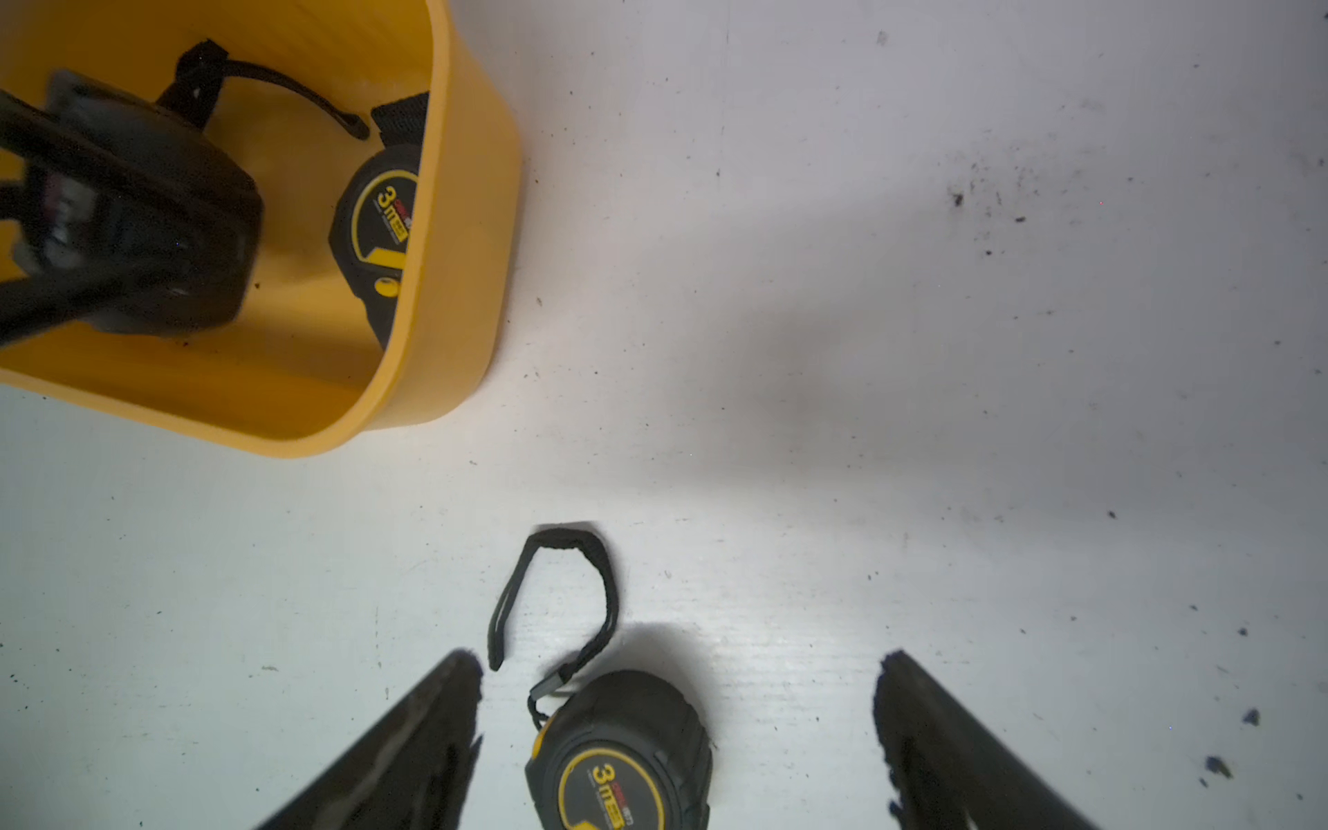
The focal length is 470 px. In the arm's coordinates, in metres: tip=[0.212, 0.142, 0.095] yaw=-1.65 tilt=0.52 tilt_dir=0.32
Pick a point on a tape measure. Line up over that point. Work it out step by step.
Tape measure: pixel (620, 759)
Where the gripper would land: (721, 555)
Offset right in the picture ≈ -0.029 m
Offset up in the picture ≈ -0.054 m
Picture right, in the arm's axes = (cos(yaw), sin(yaw)) = (cos(-1.65), sin(-1.65)) = (-0.079, -0.997)
Picture up, in the arm's axes = (-sin(yaw), cos(yaw)) = (0.997, -0.079)
Move = offset right × picture right + offset up × picture up = -0.029 × (-0.079, -0.997) + (-0.054) × (0.997, -0.079) = (-0.052, 0.033) m
Target = tip + move = (0.212, 0.142) + (-0.052, 0.033) = (0.160, 0.175) m
Length of the move = √((-0.052)² + 0.033²) = 0.062 m
Already lined up (within 0.02 m)? 0.062 ≥ 0.02, so no
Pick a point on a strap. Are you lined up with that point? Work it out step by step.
Strap: pixel (555, 537)
Where the gripper would land: (721, 555)
Offset right in the picture ≈ -0.068 m
Offset up in the picture ≈ 0.004 m
Picture right, in the arm's axes = (cos(yaw), sin(yaw)) = (cos(-1.65), sin(-1.65)) = (-0.079, -0.997)
Picture up, in the arm's axes = (-sin(yaw), cos(yaw)) = (0.997, -0.079)
Move = offset right × picture right + offset up × picture up = -0.068 × (-0.079, -0.997) + 0.004 × (0.997, -0.079) = (0.009, 0.067) m
Target = tip + move = (0.212, 0.142) + (0.009, 0.067) = (0.221, 0.209) m
Length of the move = √(0.009² + 0.067²) = 0.068 m
Lined up (within 0.02 m)? 0.068 ≥ 0.02, so no
